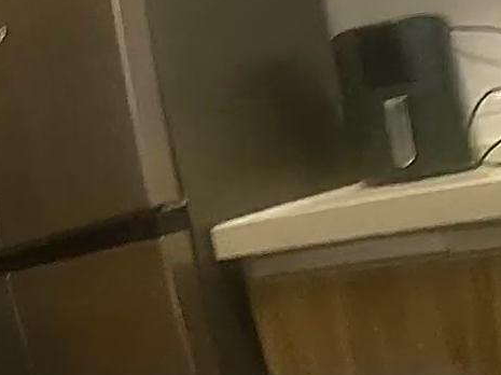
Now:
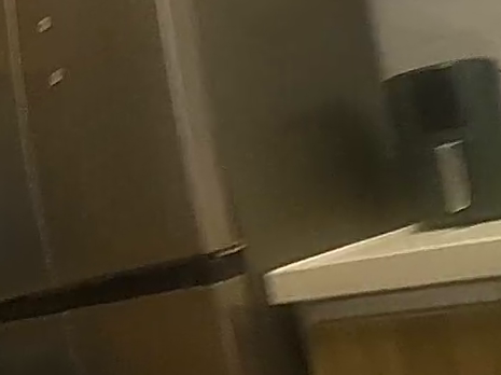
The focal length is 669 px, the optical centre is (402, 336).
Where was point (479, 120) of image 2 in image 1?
[427, 76]
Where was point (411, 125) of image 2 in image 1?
[357, 81]
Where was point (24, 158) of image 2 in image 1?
out of view
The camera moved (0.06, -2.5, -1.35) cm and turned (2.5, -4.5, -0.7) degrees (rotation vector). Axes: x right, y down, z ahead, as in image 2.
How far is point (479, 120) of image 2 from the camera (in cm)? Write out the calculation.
Match in image 1: (427, 76)
Lens distortion: too large to triangulate
Depth by eye ≈ 115.3 cm
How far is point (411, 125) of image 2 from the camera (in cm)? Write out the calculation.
Match in image 1: (357, 81)
Lens distortion: too large to triangulate
Depth by eye ≈ 116.9 cm
